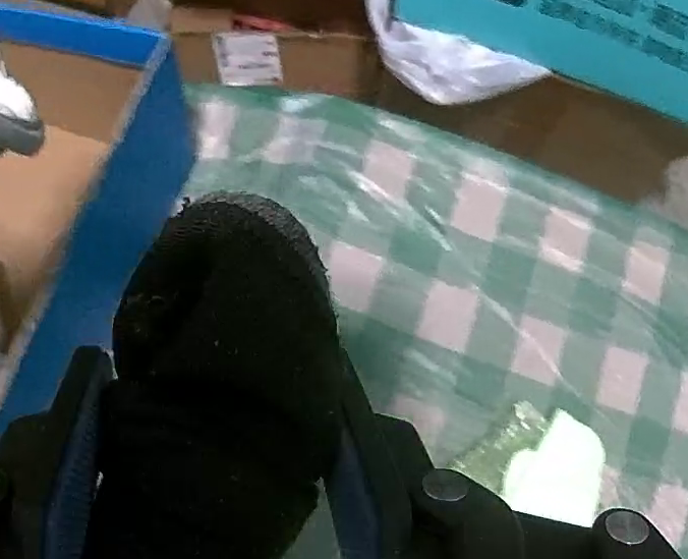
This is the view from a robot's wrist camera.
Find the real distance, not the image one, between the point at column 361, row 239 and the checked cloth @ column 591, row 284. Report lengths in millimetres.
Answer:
146
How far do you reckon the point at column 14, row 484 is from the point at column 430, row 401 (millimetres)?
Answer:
276
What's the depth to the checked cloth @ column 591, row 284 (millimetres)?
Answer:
364
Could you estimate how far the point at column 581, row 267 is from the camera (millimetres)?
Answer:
366
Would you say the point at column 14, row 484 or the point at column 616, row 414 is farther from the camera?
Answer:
point at column 616, row 414
